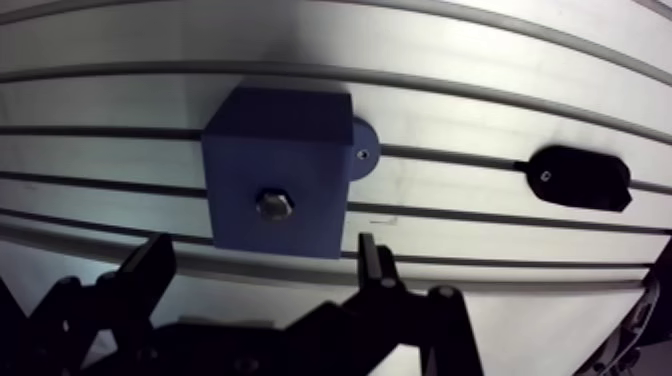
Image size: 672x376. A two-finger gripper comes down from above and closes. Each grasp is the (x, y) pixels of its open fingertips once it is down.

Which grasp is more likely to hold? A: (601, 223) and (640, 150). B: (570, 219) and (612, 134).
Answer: B

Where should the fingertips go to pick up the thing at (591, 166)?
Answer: [[566, 212], [600, 141]]

